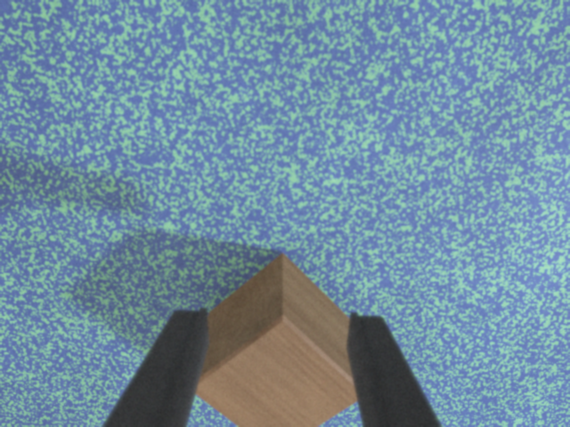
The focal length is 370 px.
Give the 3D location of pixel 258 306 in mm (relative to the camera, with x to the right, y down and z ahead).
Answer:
(-8, 28, 113)

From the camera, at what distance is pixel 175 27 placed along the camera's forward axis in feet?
0.348

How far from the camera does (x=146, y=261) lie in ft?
0.438

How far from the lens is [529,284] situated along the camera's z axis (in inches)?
5.42

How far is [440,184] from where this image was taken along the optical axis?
0.124 metres

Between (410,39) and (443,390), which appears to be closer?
(410,39)

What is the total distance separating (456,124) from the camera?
11.6cm

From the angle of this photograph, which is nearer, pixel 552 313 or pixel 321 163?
pixel 321 163

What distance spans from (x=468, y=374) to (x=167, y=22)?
16.9 centimetres

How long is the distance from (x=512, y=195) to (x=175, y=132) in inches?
4.43

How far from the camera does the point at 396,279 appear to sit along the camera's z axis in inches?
5.39

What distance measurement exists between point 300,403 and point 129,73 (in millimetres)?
109

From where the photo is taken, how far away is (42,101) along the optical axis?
0.372ft

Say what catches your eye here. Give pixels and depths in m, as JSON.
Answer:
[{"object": "block", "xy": [277, 352], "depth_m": 0.102}]

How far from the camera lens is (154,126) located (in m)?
0.116

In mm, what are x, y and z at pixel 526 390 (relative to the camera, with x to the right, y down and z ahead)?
(102, 75, 157)

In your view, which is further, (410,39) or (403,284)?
(403,284)

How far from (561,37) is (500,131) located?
0.029 m
